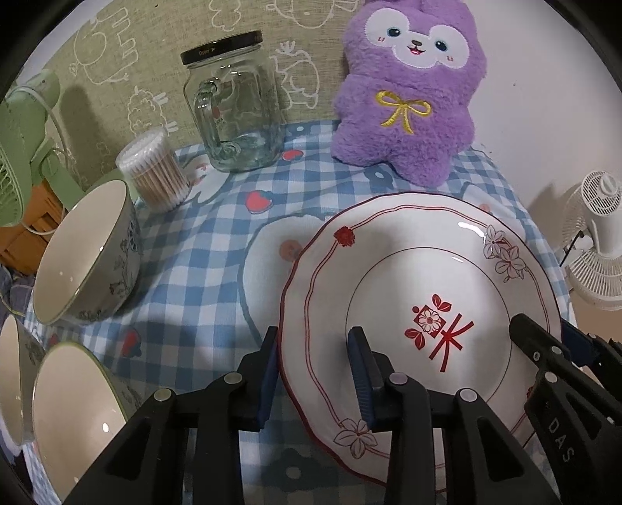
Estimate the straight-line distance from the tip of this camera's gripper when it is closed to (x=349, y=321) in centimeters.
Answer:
2.2

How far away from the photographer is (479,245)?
138mm

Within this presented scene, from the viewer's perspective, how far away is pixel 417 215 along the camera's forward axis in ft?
0.48

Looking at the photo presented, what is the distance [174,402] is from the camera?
62 mm

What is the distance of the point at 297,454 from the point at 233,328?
8.7 centimetres

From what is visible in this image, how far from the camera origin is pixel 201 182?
8.75 inches

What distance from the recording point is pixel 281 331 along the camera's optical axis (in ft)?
0.36

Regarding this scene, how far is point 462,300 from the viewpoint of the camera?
0.14 m

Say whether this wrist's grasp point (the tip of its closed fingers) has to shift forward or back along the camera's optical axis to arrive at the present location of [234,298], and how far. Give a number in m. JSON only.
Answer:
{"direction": "forward", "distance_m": 0.022}

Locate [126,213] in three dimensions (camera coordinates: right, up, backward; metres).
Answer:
(-0.120, 0.037, -0.116)

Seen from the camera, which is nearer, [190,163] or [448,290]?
[448,290]

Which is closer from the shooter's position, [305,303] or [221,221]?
[305,303]

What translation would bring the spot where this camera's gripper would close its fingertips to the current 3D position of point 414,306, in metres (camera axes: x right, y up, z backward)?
(0.063, 0.013, -0.007)

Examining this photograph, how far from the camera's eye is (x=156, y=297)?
0.501 feet

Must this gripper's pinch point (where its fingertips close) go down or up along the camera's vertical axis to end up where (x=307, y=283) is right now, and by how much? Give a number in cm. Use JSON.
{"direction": "up", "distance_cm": 2.8}

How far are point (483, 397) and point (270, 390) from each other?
12.6cm

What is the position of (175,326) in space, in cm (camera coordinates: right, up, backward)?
(-9.6, -3.8, -14.3)

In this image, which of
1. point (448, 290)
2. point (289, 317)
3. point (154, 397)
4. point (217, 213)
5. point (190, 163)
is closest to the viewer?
point (154, 397)

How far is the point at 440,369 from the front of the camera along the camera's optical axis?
11.9cm

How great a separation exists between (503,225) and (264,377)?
0.17 metres

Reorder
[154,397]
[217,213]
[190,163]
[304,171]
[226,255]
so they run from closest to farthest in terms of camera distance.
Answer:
[154,397], [226,255], [217,213], [304,171], [190,163]

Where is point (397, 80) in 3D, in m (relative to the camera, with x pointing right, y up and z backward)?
(0.065, 0.147, -0.132)

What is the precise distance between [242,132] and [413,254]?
6.88 inches

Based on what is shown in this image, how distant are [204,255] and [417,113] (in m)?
0.20

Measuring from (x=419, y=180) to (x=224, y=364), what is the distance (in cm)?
21.5

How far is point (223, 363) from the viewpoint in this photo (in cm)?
13.2

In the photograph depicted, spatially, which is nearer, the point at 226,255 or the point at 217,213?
the point at 226,255
